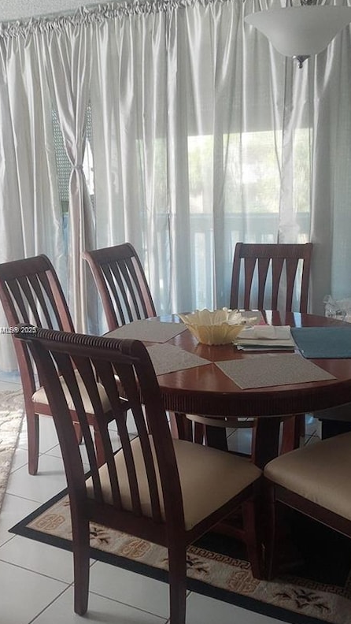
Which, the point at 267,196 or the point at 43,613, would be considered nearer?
the point at 43,613

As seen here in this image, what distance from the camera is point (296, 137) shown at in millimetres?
3223

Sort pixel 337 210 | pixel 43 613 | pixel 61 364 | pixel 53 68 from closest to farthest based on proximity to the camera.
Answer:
pixel 61 364 < pixel 43 613 < pixel 337 210 < pixel 53 68

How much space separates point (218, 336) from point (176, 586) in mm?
909

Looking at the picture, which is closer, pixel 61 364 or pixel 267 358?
pixel 61 364

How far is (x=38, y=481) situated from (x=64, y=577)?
739 millimetres

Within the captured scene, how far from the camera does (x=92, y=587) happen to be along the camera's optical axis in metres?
2.04

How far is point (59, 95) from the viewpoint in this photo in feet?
12.7

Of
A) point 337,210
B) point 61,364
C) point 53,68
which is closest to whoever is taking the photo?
point 61,364

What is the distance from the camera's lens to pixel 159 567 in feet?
6.97

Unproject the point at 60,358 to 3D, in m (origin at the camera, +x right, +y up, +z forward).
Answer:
(-0.31, -0.13, 1.59)

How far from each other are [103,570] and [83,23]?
314 cm

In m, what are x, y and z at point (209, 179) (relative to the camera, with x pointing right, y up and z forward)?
(0.20, 0.77, 3.50)

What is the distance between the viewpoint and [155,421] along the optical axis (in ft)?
5.04

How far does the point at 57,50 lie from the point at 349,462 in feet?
10.5

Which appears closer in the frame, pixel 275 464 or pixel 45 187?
pixel 275 464

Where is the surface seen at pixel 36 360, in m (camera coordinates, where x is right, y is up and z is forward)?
(-0.38, -0.13, 1.64)

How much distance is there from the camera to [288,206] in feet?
10.9

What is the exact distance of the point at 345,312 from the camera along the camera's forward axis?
3.08m

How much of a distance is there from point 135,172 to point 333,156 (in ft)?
3.97

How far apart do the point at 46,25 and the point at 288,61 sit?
1.65 m

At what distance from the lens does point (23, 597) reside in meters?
1.99

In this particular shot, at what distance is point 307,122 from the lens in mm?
3181
